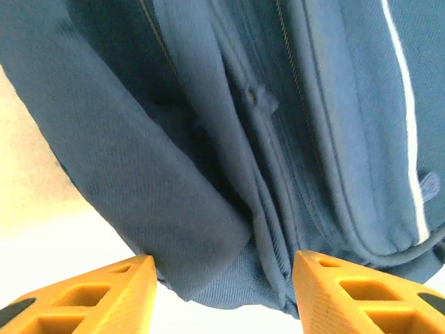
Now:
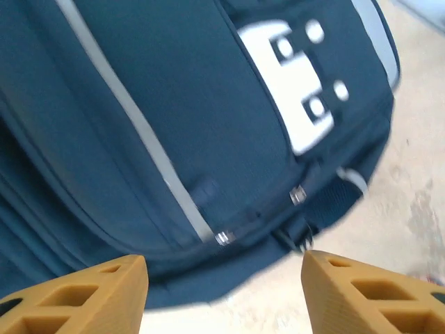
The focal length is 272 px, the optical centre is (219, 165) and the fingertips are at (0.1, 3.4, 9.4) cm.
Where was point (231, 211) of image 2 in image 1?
[438, 220]
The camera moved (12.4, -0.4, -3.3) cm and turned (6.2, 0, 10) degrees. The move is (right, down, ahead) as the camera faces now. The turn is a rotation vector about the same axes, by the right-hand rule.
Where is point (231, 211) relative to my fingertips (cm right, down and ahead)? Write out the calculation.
In image 1: (438, 220)
Lens distortion: small
Without the rotation = (438, 220) rotated by (-6.2, 0, -10) degrees = (451, 211)
Disparity in x = 451 − 231 = 220 px
Pixels from centre = 451 − 219 = 232 px
Depth = (focal length × move right − pixels from centre × move ahead) / disparity = (272 × 12.4 − 232 × (-3.3)) / 220 = (3372.8 − (-765.6)) / 220 = 4138.4 / 220 = 18.8 cm
Right of the camera = (x − centre x) × depth / focal length = (231 − 219) × 18.8 / 272 = 0.8 cm
Down from the camera = (y − centre y) × depth / focal length = (211 − 165) × 18.8 / 272 = 3.2 cm
From the fingertips = (right, down, depth) − fingertips = (0.8, 3.2, 18.8) − (0.1, 3.4, 9.4) = (0.7, -0.2, 9.4) cm
Would closing now pinch that exact spot? no
